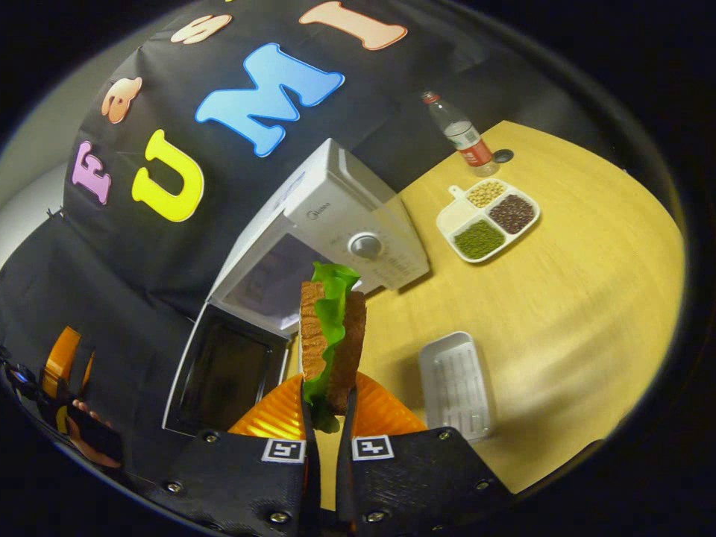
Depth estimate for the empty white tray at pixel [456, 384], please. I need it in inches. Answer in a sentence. The empty white tray at pixel [456, 384] lies at roughly 9.9 inches from the camera.
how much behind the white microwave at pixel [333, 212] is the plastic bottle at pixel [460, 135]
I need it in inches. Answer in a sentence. Along the optical axis, the plastic bottle at pixel [460, 135] lies beyond the white microwave at pixel [333, 212] by 1.9 inches.
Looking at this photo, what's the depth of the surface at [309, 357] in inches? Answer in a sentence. The surface at [309, 357] sits 4.3 inches from the camera.
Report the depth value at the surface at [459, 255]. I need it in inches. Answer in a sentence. As far as I can tell, the surface at [459, 255] is 14.0 inches from the camera.
